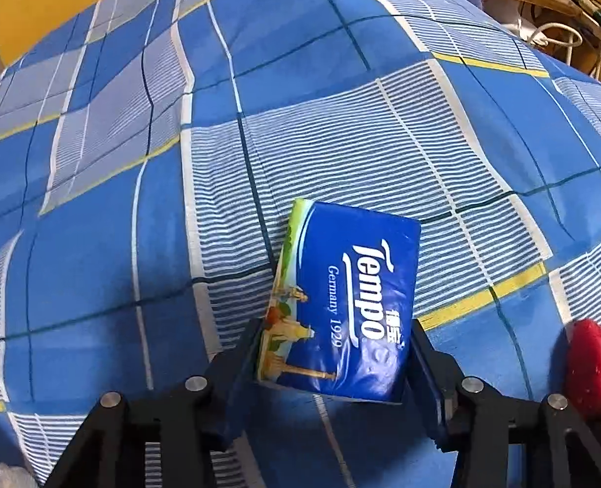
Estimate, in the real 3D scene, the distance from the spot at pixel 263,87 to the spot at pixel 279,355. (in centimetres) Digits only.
17.8
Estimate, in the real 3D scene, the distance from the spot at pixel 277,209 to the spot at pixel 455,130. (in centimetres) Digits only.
11.9
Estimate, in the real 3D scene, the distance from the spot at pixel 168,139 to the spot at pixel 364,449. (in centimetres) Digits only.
21.2
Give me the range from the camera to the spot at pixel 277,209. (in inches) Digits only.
5.9
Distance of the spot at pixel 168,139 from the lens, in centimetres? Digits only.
18.5
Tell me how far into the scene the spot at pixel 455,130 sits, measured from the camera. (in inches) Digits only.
6.3
